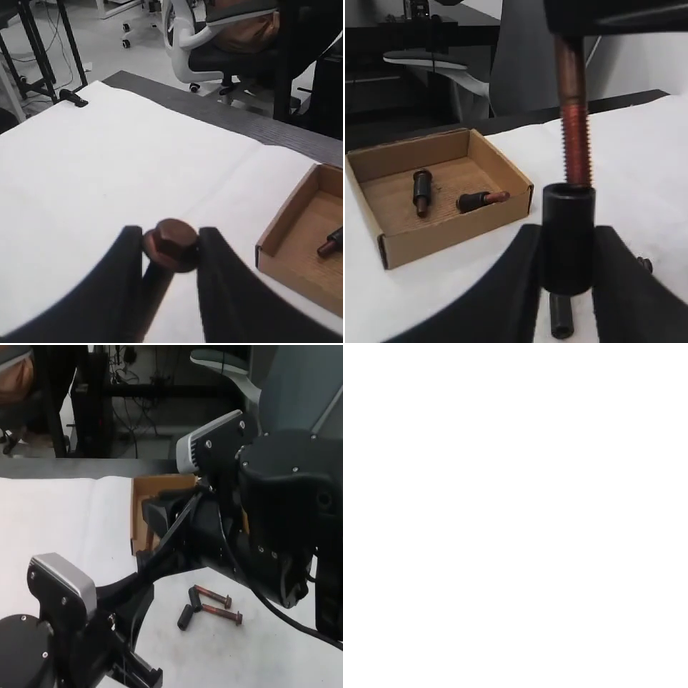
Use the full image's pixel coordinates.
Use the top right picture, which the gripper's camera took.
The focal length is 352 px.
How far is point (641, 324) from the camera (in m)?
0.064
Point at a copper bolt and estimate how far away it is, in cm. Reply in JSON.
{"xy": [573, 137], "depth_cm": 11.8}
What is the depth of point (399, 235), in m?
0.302
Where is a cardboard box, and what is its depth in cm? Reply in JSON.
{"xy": [442, 236], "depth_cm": 33.3}
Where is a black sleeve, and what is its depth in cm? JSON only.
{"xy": [566, 231], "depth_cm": 11.3}
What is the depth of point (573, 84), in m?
0.114
